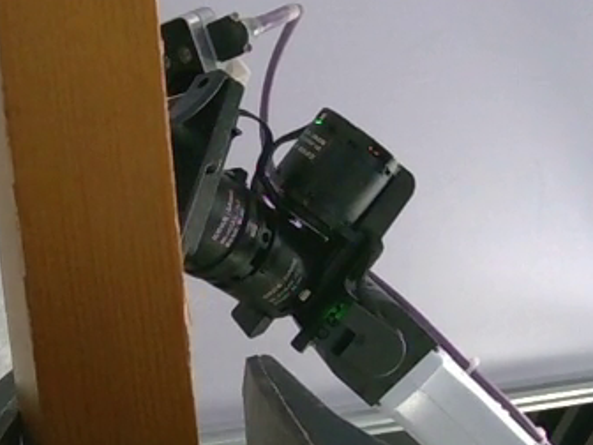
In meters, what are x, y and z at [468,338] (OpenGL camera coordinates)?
(0.202, -0.141, -0.958)

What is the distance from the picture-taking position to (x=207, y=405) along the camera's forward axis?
88.8cm

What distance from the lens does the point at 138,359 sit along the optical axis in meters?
0.083

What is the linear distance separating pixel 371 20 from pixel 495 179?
23.8 cm

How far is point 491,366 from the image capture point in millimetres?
1000

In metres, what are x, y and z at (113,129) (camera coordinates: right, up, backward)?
(-0.020, 0.010, -0.080)

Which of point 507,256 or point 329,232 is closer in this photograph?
point 329,232

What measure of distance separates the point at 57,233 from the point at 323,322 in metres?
0.383

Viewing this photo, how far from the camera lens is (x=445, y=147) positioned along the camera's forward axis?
0.779 meters

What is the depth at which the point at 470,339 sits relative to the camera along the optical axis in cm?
95.9

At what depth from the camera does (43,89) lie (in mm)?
76

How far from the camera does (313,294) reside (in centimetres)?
45.7

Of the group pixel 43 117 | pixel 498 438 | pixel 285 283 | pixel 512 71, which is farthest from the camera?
pixel 512 71

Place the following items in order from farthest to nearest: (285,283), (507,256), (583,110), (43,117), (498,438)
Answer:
(507,256) → (583,110) → (498,438) → (285,283) → (43,117)

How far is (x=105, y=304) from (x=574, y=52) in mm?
746

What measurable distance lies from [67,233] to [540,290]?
0.917 metres

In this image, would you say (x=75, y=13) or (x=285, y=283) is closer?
(x=75, y=13)

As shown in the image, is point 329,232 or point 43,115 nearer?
point 43,115

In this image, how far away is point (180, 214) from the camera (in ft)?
1.185

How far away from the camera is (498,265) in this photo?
2.945 ft

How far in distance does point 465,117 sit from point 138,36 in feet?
2.331

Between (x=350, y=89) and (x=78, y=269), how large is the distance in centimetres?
64.4

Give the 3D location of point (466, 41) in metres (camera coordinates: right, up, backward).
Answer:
(0.146, 0.159, -0.717)
